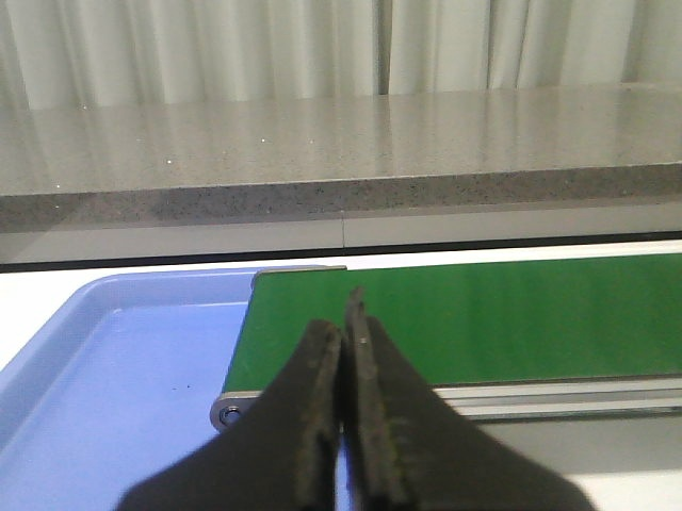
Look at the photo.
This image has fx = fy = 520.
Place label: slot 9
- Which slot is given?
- Slot 9
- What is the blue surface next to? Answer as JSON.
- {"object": "blue surface", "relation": "next to", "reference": "green panel"}
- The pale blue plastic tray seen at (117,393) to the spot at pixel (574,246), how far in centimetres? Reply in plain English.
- The distance separating the pale blue plastic tray seen at (117,393) and the spot at pixel (574,246) is roughly 50.0 centimetres.
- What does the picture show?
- A blurry dark gripper in front of a green panel with a metallic edge and a flat blue tray-like surface, with a speckled grey-brown slab and pale curtains behind.
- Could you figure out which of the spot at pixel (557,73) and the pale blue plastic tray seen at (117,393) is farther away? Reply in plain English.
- Between the spot at pixel (557,73) and the pale blue plastic tray seen at (117,393), the greater distance from the camera belongs to the spot at pixel (557,73).
